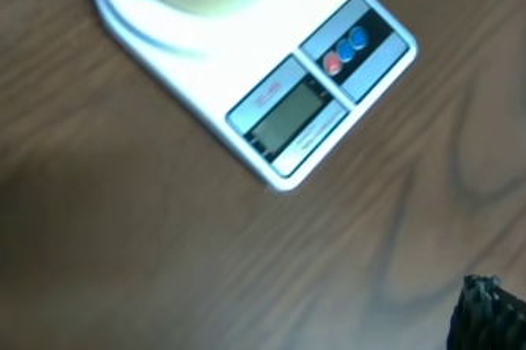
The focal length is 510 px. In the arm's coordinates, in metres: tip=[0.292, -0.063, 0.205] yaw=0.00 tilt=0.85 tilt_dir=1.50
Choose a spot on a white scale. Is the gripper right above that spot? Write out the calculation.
White scale: at (279, 67)
Going straight down, the gripper lands at: (182, 331)
Error right in the image ≈ 0.057 m
Error up in the image ≈ 0.163 m
Image right, in the arm's axes = (cos(yaw), sin(yaw)) = (cos(0.00), sin(0.00)) = (1.000, 0.000)
Image up, in the arm's axes = (-sin(yaw), cos(yaw)) = (0.000, 1.000)
Move = error right × image right + error up × image up = 0.057 × (1.000, 0.000) + 0.163 × (0.000, 1.000) = (0.057, 0.163) m
Target = tip + move = (0.292, -0.063) + (0.057, 0.163) = (0.349, 0.100) m
Distance to move = √(0.057² + 0.163²) = 0.173 m
Lined up (within 0.02 m)? 0.173 ≥ 0.02, so no
